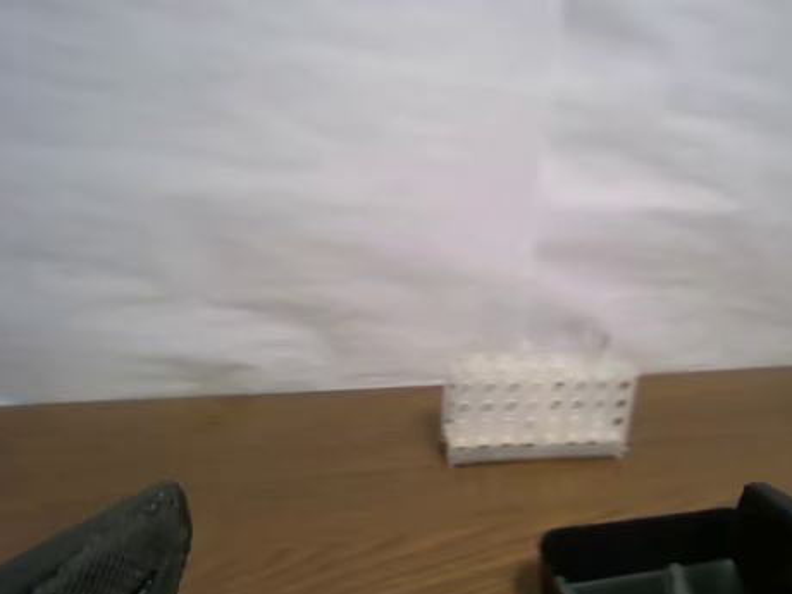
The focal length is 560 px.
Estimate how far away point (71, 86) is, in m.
0.502
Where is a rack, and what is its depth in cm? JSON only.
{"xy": [538, 408], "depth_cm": 52.7}
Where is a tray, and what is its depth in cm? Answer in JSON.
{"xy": [713, 582], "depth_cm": 39.8}
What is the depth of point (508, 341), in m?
0.700
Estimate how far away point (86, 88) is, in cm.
50.5
